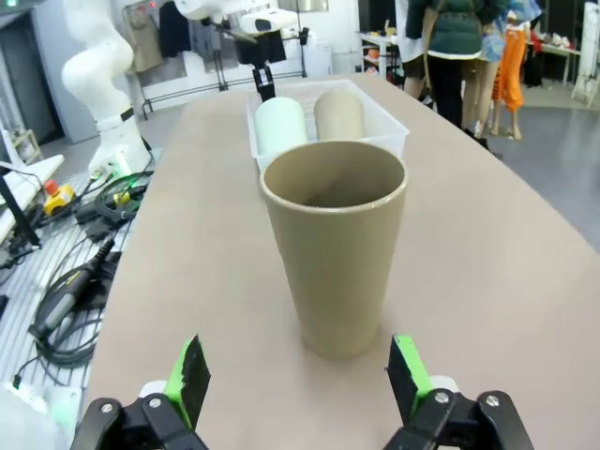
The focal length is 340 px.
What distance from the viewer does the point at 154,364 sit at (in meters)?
0.277

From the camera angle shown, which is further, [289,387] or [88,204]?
[88,204]

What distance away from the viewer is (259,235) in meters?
0.407

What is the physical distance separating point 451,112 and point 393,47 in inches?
47.59

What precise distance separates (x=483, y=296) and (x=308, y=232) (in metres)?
0.224

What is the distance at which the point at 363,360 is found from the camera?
269 mm

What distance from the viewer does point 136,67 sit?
10.345 feet

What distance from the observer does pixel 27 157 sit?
2.400 metres

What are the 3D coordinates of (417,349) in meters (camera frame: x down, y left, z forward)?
(0.095, -0.099, 0.270)

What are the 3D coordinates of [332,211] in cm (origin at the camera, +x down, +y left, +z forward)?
(-1.3, -1.4, 16.5)

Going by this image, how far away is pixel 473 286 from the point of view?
1.030 feet

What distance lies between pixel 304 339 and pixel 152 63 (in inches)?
158.58

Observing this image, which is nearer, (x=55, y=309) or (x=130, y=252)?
(x=130, y=252)

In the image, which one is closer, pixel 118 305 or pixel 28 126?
pixel 118 305

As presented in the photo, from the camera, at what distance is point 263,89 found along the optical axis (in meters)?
0.551

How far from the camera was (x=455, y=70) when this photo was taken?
168.2 cm

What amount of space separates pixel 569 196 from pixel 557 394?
2.328 m

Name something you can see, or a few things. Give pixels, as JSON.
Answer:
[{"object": "basket", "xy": [381, 141]}]
